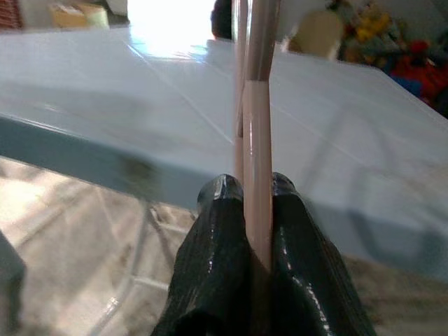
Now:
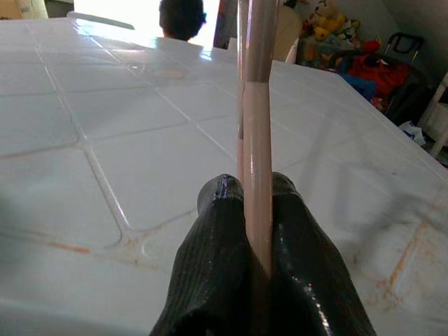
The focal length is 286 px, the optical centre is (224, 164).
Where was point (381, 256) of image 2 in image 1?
[407, 175]
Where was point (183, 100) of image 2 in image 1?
hidden
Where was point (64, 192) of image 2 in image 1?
[199, 125]
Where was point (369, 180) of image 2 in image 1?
[403, 139]
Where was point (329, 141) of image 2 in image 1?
[370, 115]
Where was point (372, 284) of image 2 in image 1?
[399, 185]
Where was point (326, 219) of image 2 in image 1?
[367, 154]
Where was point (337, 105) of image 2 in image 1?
[378, 92]
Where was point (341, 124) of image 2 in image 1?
[381, 105]
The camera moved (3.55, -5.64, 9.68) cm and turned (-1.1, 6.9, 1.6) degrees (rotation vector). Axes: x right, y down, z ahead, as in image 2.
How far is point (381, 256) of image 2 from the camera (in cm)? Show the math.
Same point in image 1: (407, 175)
Lens distortion: small
Without the rotation = (407, 175) rotated by (1.1, -6.9, -1.6) degrees = (362, 165)
Disparity in y = 165 - 256 = -91 px
Pixels from centre = 165 - 164 = 1 px
Depth = (focal length * move down - pixels from centre * move ahead) / disparity = (286 * (-5.64) - 1 * 9.68) / (-91) = (-1613.04 - 9.68) / (-91) = -1622.72 / (-91) = 17.8 cm
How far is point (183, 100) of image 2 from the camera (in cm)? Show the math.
Same point in image 1: hidden, so can't triangulate
Depth ~ 33.4 cm
